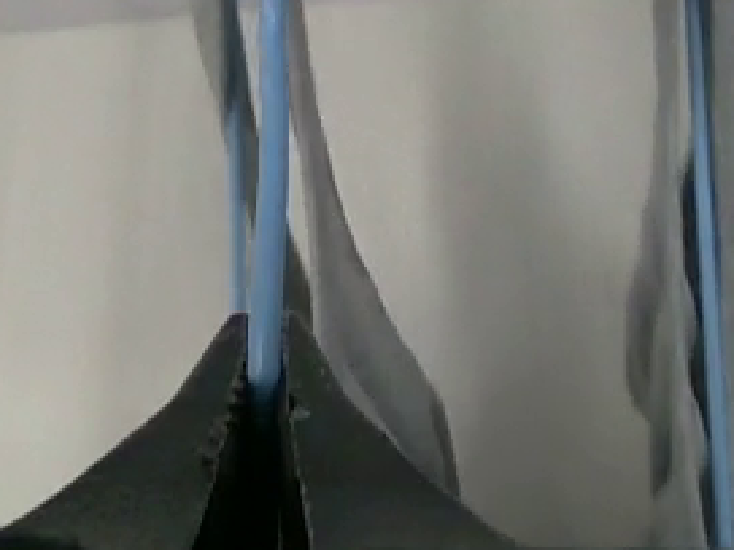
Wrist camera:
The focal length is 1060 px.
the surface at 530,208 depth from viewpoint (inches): 24
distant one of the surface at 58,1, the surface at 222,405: surface at 58,1
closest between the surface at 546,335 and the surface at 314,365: surface at 314,365
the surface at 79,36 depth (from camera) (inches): 26
